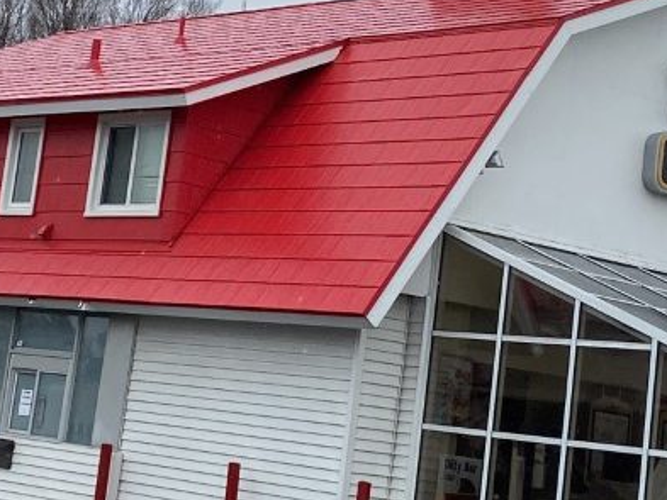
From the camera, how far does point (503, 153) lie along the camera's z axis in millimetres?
20529

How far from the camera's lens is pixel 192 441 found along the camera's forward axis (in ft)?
67.6

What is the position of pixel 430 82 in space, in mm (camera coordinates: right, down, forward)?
(1093, -1898, 20801)

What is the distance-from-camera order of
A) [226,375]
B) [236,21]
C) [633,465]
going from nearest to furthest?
[633,465] → [226,375] → [236,21]

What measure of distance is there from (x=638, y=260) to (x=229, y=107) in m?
5.19

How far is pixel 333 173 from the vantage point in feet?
67.8

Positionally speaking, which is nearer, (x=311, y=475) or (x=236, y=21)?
(x=311, y=475)

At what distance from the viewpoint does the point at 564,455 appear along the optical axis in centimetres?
1805

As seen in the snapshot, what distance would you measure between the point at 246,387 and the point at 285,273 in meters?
1.50

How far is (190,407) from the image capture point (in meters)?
20.7

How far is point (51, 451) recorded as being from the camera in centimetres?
2186

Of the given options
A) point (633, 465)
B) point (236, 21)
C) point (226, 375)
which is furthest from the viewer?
point (236, 21)

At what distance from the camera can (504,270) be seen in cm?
1929

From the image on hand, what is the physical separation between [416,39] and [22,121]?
223 inches

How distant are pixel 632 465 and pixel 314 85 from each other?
715cm

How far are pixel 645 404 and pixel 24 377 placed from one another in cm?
862

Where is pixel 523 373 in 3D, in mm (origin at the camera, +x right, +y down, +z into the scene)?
(1912, 1242, 18801)

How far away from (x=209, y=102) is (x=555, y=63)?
4094mm

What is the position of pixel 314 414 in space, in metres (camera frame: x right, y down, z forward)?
(-0.20, 1.72, 19.43)

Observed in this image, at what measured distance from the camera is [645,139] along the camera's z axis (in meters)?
22.2

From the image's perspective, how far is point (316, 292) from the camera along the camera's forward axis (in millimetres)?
18797

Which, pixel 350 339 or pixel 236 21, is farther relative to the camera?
pixel 236 21
